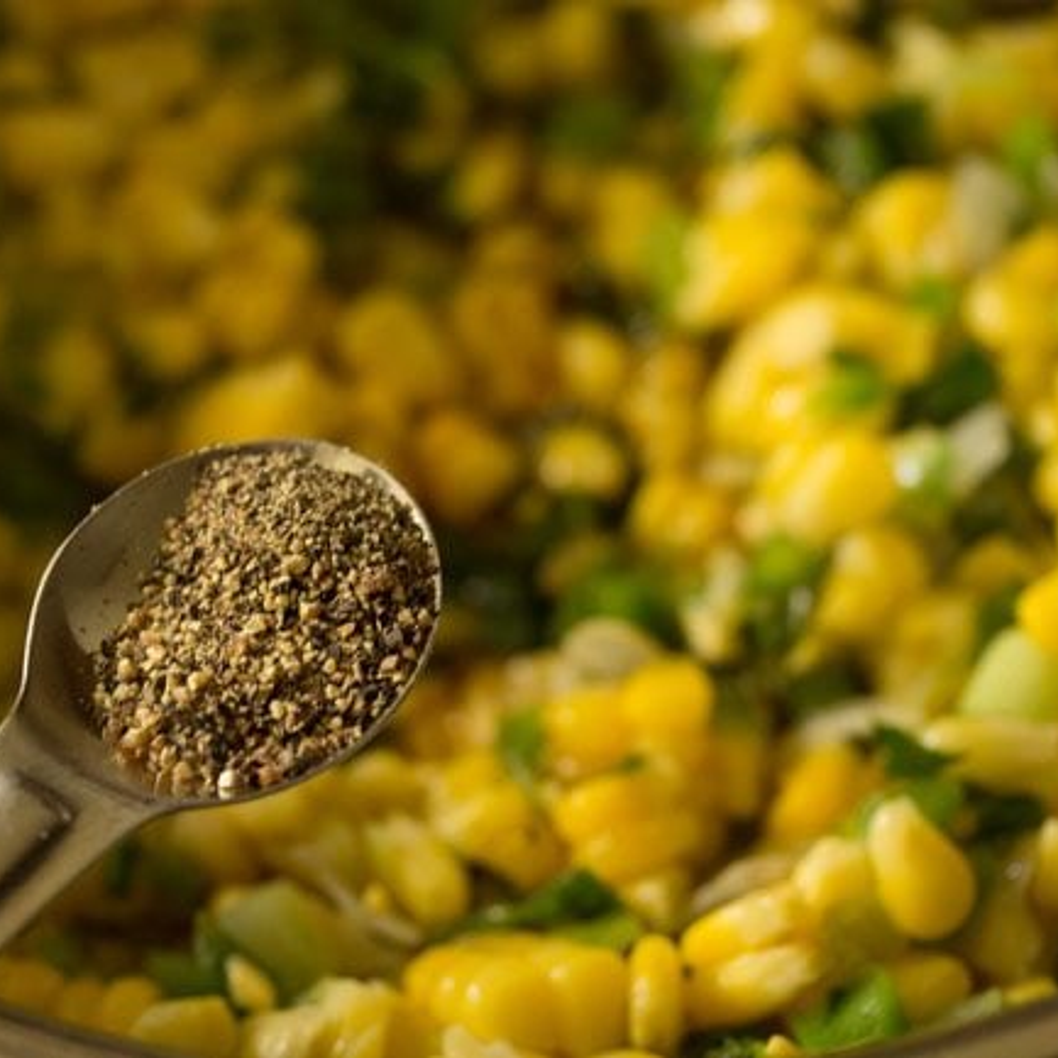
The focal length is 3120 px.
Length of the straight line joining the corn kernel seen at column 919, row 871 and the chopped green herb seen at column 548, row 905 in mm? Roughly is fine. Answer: About 28 millimetres.
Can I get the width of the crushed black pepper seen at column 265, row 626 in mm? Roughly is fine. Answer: About 19 millimetres.
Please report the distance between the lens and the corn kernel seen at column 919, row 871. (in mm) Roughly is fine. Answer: About 215 millimetres.
